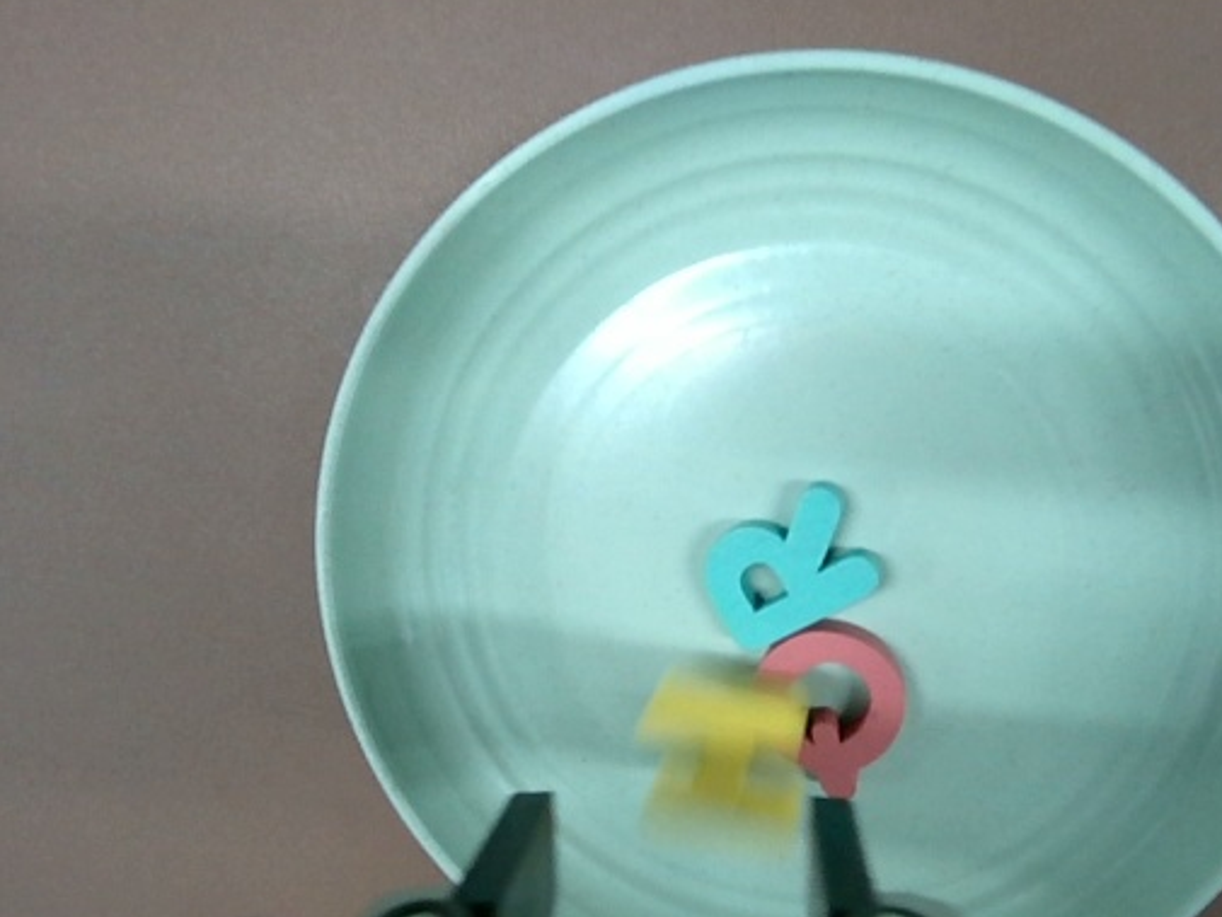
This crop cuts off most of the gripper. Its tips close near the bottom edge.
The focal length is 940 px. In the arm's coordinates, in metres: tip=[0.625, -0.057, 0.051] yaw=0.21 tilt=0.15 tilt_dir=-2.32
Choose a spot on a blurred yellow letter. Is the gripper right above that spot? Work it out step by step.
Blurred yellow letter: pixel (727, 746)
Going straight down, the gripper lands at: (713, 776)
Gap right in the picture: about 0.003 m
Gap up in the picture: about 0.005 m
Picture right, in the arm's axes = (cos(yaw), sin(yaw)) = (cos(0.21), sin(0.21)) = (0.978, 0.208)
Picture up, in the arm's axes = (-sin(yaw), cos(yaw)) = (-0.208, 0.978)
Move = gap right * picture right + gap up * picture up = 0.003 * (0.978, 0.208) + 0.005 * (-0.208, 0.978) = (0.002, 0.006) m
Goal = tip + move = (0.625, -0.057) + (0.002, 0.006) = (0.627, -0.051) m
Distance to move = sqrt(0.002^2 + 0.006^2) = 0.006 m
Lined up (within 0.02 m)? 0.006 < 0.02, so yes
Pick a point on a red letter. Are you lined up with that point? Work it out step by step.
Red letter: pixel (840, 705)
Going straight down, the gripper lands at: (713, 776)
Gap right in the picture: about 0.027 m
Gap up in the picture: about 0.014 m
Picture right, in the arm's axes = (cos(yaw), sin(yaw)) = (cos(0.21), sin(0.21)) = (0.978, 0.208)
Picture up, in the arm's axes = (-sin(yaw), cos(yaw)) = (-0.208, 0.978)
Move = gap right * picture right + gap up * picture up = 0.027 * (0.978, 0.208) + 0.014 * (-0.208, 0.978) = (0.023, 0.019) m
Goal = tip + move = (0.625, -0.057) + (0.023, 0.019) = (0.648, -0.038) m
Distance to move = sqrt(0.023^2 + 0.019^2) = 0.030 m
Lined up (within 0.02 m)? 0.030 >= 0.02, so no
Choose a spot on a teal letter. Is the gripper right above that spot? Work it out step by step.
Teal letter: pixel (785, 572)
Going straight down, the gripper lands at: (713, 776)
Gap right in the picture: about 0.016 m
Gap up in the picture: about 0.045 m
Picture right, in the arm's axes = (cos(yaw), sin(yaw)) = (cos(0.21), sin(0.21)) = (0.978, 0.208)
Picture up, in the arm's axes = (-sin(yaw), cos(yaw)) = (-0.208, 0.978)
Move = gap right * picture right + gap up * picture up = 0.016 * (0.978, 0.208) + 0.045 * (-0.208, 0.978) = (0.006, 0.047) m
Goal = tip + move = (0.625, -0.057) + (0.006, 0.047) = (0.631, -0.010) m
Distance to move = sqrt(0.006^2 + 0.047^2) = 0.047 m
Lined up (within 0.02 m)? 0.047 >= 0.02, so no
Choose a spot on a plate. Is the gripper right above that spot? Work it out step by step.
Plate: pixel (1046, 366)
Going straight down, the gripper lands at: (713, 776)
Gap right in the picture: about 0.068 m
Gap up in the picture: about 0.086 m
Picture right, in the arm's axes = (cos(yaw), sin(yaw)) = (cos(0.21), sin(0.21)) = (0.978, 0.208)
Picture up, in the arm's axes = (-sin(yaw), cos(yaw)) = (-0.208, 0.978)
Move = gap right * picture right + gap up * picture up = 0.068 * (0.978, 0.208) + 0.086 * (-0.208, 0.978) = (0.049, 0.098) m
Goal = tip + move = (0.625, -0.057) + (0.049, 0.098) = (0.674, 0.041) m
Distance to move = sqrt(0.049^2 + 0.098^2) = 0.110 m
Lined up (within 0.02 m)? 0.110 >= 0.02, so no
